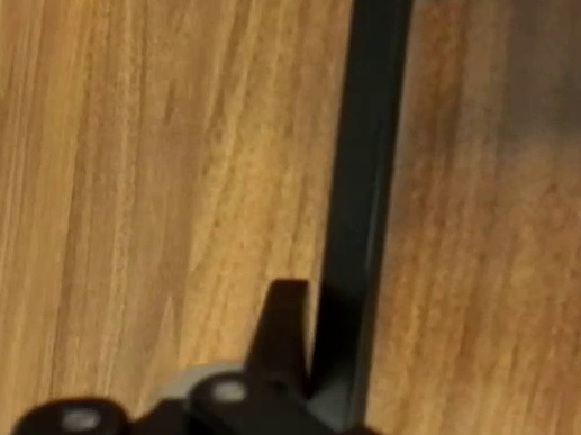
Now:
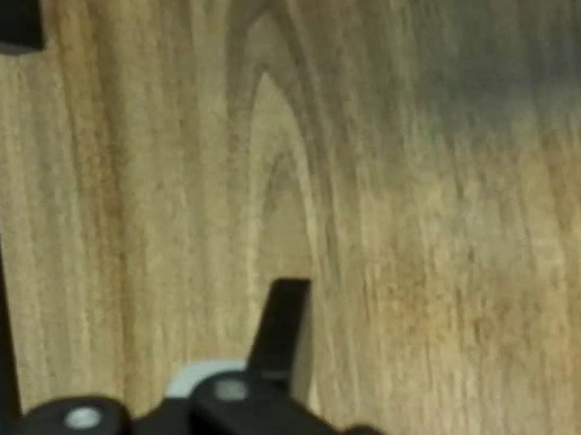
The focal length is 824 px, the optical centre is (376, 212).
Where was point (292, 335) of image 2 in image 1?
on the gripper
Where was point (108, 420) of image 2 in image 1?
on the gripper
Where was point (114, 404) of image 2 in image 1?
on the gripper
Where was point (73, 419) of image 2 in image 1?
on the gripper
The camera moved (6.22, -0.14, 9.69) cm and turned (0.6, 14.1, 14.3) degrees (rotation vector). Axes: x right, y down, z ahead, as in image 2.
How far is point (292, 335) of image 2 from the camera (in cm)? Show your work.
Match in image 1: it moves with the camera, so can't triangulate
Depth: about 13.3 cm
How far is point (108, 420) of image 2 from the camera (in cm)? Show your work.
Match in image 1: it moves with the camera, so can't triangulate
Depth: about 10.6 cm
